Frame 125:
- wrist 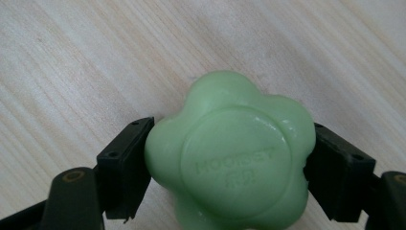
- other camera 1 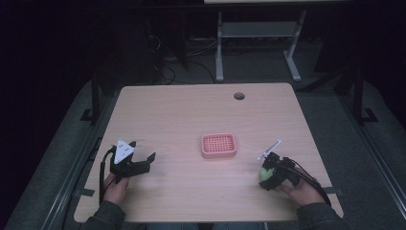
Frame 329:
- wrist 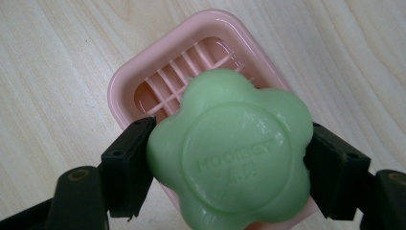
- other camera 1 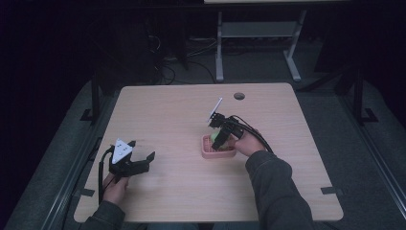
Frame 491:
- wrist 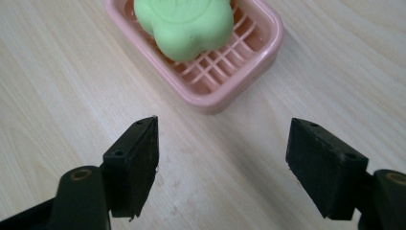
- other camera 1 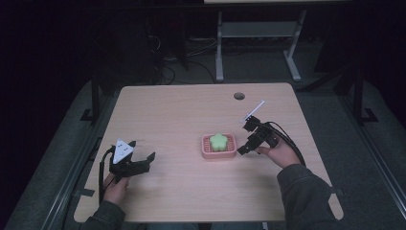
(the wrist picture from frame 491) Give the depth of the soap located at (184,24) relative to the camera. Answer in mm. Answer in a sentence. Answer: It's roughly 124 mm from the lens.
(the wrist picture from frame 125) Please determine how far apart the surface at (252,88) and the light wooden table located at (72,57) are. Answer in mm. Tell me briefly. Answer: Best guess: 92 mm.
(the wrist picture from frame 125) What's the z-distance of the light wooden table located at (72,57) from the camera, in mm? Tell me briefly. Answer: 104 mm.
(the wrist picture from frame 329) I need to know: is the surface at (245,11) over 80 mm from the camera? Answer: yes
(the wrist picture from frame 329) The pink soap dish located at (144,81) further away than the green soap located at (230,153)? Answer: yes
